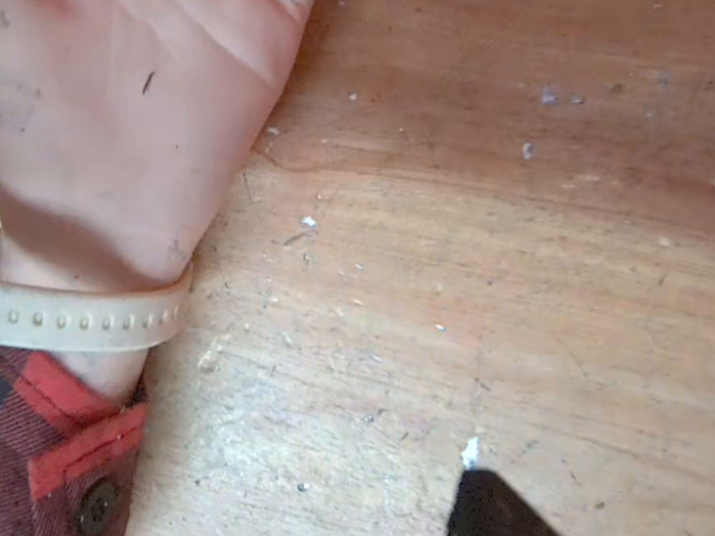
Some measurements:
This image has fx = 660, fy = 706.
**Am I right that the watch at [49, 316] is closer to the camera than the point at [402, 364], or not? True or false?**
true

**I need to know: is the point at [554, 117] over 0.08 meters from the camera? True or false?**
true

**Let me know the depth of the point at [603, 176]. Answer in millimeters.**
approx. 192 millimeters

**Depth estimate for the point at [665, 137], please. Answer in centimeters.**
approx. 18.9 centimeters

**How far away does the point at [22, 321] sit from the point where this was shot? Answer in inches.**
approx. 6.1 inches

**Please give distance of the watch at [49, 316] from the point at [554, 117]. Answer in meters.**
approx. 0.141 meters

